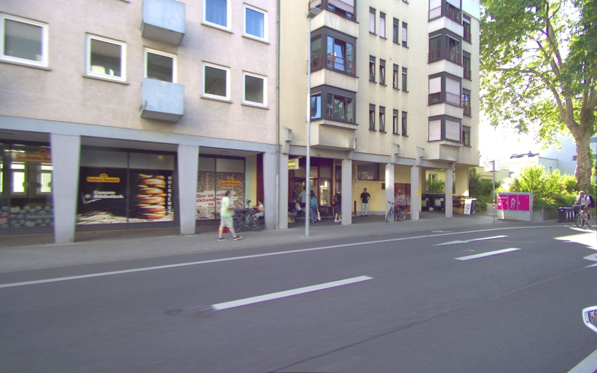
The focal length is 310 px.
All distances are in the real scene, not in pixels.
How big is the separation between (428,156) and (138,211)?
56.3 feet

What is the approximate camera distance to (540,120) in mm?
35393

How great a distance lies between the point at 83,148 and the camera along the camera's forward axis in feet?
41.1

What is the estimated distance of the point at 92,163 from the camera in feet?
41.7

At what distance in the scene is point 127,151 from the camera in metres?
13.4

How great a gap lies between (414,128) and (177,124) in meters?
14.3

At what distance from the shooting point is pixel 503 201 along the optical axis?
21.5 meters

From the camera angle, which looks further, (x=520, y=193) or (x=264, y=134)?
(x=520, y=193)

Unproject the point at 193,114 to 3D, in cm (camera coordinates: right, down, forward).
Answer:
(-422, -280, 1201)

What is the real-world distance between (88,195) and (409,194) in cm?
1700

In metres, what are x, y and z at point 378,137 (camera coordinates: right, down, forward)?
(4.44, -2.82, 17.50)

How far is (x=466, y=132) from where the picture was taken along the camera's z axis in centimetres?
2287

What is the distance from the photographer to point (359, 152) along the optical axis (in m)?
16.8

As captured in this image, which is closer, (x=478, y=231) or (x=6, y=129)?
(x=6, y=129)

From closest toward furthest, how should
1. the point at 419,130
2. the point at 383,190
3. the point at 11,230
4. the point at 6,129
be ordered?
the point at 6,129 < the point at 11,230 < the point at 419,130 < the point at 383,190

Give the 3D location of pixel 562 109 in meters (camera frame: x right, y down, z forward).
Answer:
(25.19, -7.38, 29.53)

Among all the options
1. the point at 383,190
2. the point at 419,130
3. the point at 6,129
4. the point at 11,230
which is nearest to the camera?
the point at 6,129

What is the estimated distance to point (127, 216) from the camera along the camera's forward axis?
44.0 ft

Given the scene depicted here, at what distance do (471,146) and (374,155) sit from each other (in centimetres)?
1033

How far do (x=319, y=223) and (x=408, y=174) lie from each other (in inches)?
431

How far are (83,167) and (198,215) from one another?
506 cm

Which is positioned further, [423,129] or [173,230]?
[423,129]

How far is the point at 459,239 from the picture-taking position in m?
10.1
